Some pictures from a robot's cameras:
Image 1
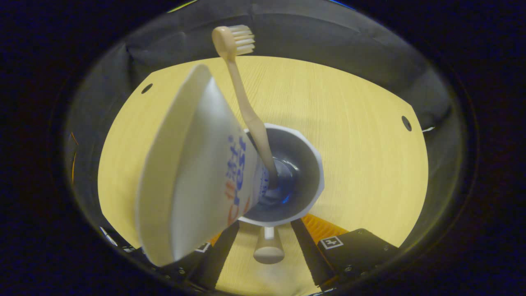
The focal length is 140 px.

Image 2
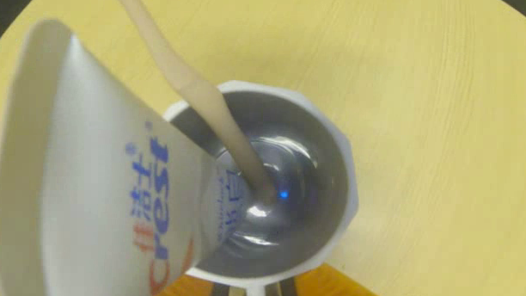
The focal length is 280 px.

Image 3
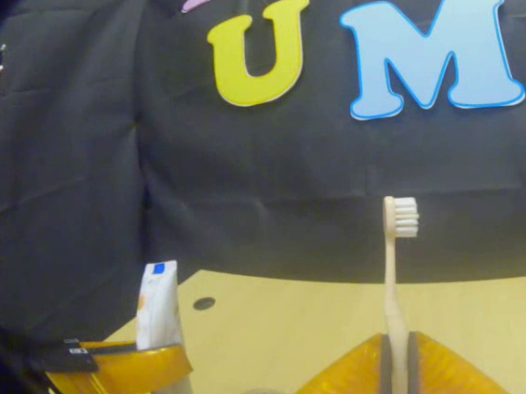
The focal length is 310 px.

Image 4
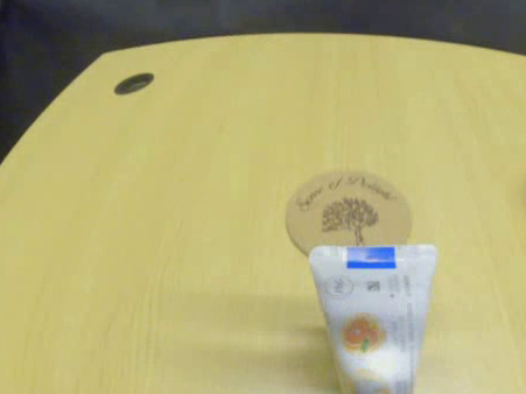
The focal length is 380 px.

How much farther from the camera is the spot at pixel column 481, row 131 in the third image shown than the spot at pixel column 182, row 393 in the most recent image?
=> 0.244 m
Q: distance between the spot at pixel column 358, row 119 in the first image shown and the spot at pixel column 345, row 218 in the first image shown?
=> 0.224 m
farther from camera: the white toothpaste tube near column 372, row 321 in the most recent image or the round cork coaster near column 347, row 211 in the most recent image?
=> the round cork coaster
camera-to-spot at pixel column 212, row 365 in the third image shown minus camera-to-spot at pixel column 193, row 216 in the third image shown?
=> -0.494 m
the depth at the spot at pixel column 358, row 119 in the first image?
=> 0.223 m
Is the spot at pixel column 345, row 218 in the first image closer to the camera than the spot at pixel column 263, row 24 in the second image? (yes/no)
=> yes
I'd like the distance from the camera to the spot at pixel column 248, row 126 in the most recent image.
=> 0.391 m
